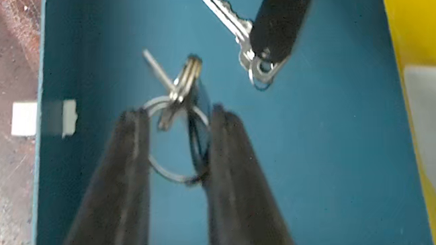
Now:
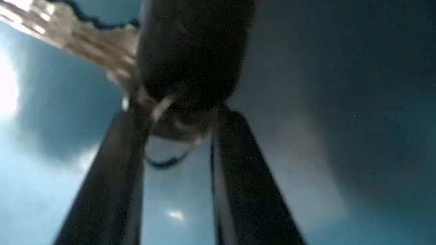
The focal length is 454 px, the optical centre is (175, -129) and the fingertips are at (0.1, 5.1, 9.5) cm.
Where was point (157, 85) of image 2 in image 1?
[257, 48]
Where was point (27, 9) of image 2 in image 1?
[213, 0]
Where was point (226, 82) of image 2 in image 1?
[286, 52]
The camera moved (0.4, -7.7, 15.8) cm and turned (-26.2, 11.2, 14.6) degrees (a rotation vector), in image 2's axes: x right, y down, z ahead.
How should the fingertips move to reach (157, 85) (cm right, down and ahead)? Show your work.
Match in image 1: (257, 48)
Lens distortion: small
With the camera's turn undone = (257, 48) rotated by (26.2, -11.2, -14.6) degrees = (178, -181)
Disparity in y = -181 - 85 = -266 px
Pixels from centre = -181 - (-129) = -52 px
Depth = (focal length · move down - pixels from centre · move ahead) / disparity = (454 · (-7.7) - (-52) · 15.8) / (-266) = (-3495.8 - (-821.6)) / (-266) = -2674.2 / (-266) = 10.1 cm
Right of the camera ≈ -0.4 cm
Down from the camera ≈ 4.4 cm
From the fingertips = (right, down, depth) - fingertips = (-0.4, 4.4, 10.1) - (0.1, 5.1, 9.5) = (-0.5, -0.7, 0.6) cm
If I closed now, would that point be between the fingertips? maybe
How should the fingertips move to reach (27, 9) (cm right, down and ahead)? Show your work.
Match in image 1: (213, 0)
Lens distortion: small
With the camera's turn undone = (213, 0) rotated by (26.2, -11.2, -14.6) degrees = (128, -212)
Disparity in y = -212 - 9 = -221 px
Pixels from centre = -212 - (-129) = -83 px
Depth = (focal length · move down - pixels from centre · move ahead) / disparity = (454 · (-7.7) - (-83) · 15.8) / (-221) = (-3495.8 - (-1311.4)) / (-221) = -2184.4 / (-221) = 9.9 cm
Right of the camera ≈ -3.2 cm
Down from the camera ≈ 2.8 cm
From the fingertips = (right, down, depth) - fingertips = (-3.2, 2.8, 9.9) - (0.1, 5.1, 9.5) = (-3.3, -2.3, 0.4) cm
If I closed now, would that point be between the fingertips? no
